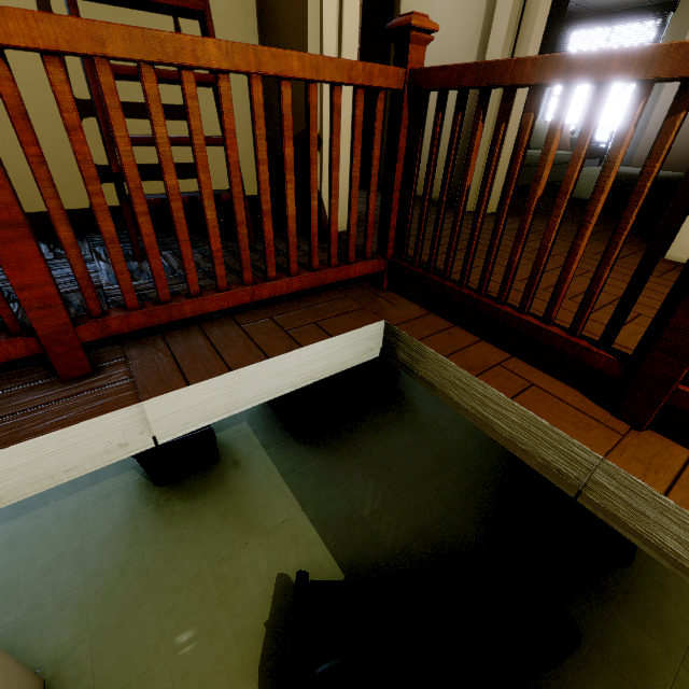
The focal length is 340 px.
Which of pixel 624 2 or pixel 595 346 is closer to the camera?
pixel 595 346

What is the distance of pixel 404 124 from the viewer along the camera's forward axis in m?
1.44

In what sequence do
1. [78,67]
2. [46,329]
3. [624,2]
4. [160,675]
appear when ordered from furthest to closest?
[624,2], [160,675], [78,67], [46,329]

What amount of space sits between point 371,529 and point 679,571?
10.8 ft

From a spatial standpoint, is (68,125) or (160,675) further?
(160,675)

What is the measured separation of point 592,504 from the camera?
3.37 ft

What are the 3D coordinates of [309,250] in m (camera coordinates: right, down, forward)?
(-0.15, -0.41, 1.50)

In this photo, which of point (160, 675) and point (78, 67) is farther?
point (160, 675)

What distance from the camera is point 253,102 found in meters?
1.11

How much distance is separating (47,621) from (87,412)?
137 inches

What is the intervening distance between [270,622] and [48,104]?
164 inches

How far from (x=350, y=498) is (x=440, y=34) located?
5027 mm

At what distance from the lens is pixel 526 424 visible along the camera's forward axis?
1124mm

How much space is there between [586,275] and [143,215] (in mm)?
2402

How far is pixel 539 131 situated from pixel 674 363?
5.71 metres

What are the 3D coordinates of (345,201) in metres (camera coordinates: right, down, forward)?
(0.00, -1.11, 2.69)

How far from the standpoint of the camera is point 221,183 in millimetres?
2791

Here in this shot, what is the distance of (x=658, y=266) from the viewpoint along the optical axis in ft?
7.72

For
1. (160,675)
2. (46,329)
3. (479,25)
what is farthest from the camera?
(479,25)

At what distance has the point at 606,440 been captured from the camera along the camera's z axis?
3.31 ft

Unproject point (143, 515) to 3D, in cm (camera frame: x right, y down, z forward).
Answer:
(-223, 190, 383)

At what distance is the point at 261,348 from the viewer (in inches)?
52.7

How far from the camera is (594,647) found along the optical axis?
300cm
